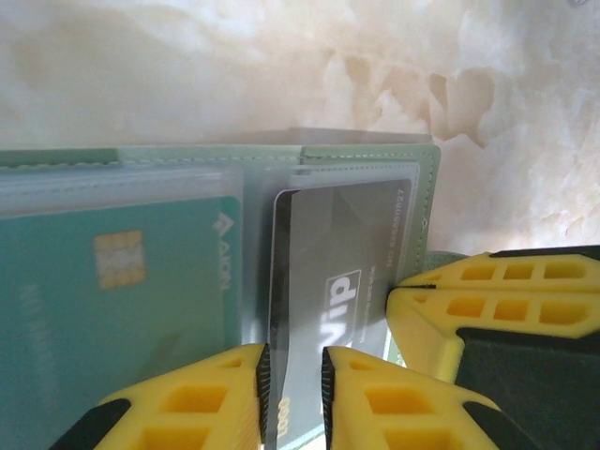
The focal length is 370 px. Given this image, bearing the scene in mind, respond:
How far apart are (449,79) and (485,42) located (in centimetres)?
2.2

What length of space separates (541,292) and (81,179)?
11.7 cm

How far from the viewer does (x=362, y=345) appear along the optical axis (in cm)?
13.1

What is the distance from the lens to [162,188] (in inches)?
2.92

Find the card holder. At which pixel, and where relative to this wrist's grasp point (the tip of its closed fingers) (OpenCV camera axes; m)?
[375, 153], offset (0.024, -0.057, 0.020)

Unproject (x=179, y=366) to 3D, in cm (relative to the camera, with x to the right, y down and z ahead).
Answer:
(-2.6, 3.2, 8.5)

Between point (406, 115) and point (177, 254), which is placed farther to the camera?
point (406, 115)

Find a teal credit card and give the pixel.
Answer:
(112, 309)

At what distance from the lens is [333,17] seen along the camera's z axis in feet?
0.313

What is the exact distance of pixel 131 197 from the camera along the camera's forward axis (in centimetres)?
7.1

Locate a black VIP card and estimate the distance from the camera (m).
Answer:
(342, 281), 0.114 m

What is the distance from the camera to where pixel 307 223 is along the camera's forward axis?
99 millimetres

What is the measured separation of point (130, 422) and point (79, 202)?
0.039 m

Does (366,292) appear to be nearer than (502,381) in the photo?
No

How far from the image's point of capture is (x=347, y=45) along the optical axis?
100 millimetres

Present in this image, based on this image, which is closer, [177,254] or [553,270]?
[177,254]

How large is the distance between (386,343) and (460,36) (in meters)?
0.113

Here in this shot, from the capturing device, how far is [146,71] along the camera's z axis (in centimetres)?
7.6

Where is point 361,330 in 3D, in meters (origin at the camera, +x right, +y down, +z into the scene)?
(0.023, 0.035, 0.128)

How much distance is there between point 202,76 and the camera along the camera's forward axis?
0.270 ft
